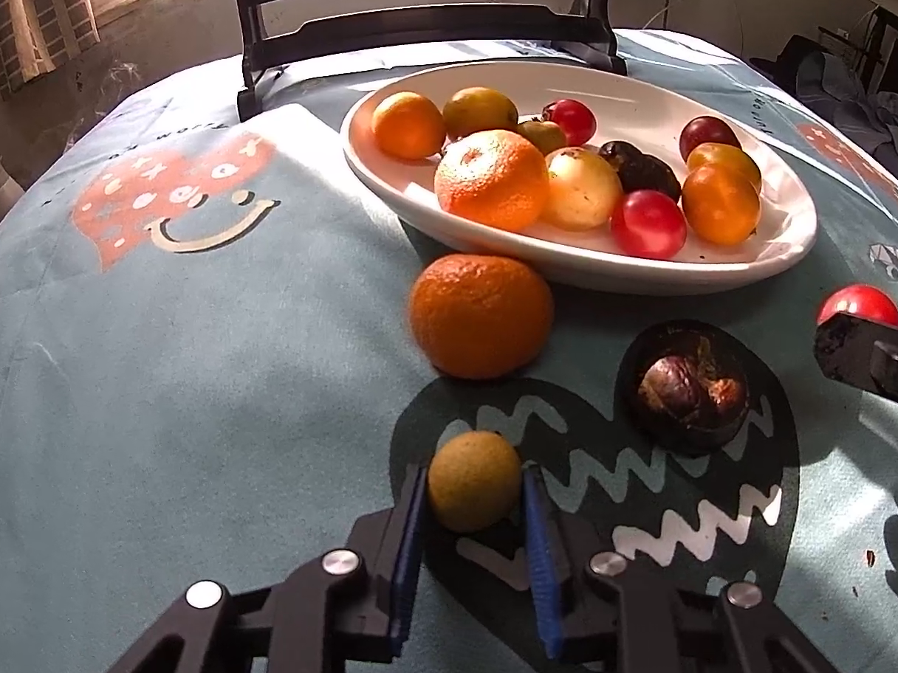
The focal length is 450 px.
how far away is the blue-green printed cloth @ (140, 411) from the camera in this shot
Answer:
roughly 0.136 metres
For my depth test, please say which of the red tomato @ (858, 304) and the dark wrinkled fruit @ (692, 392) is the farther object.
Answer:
the dark wrinkled fruit
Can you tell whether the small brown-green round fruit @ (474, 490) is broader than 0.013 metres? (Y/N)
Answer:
Y
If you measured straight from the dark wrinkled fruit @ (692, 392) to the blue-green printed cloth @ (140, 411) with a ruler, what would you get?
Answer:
roughly 0.190 metres
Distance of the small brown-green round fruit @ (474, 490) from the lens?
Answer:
roughly 0.110 metres
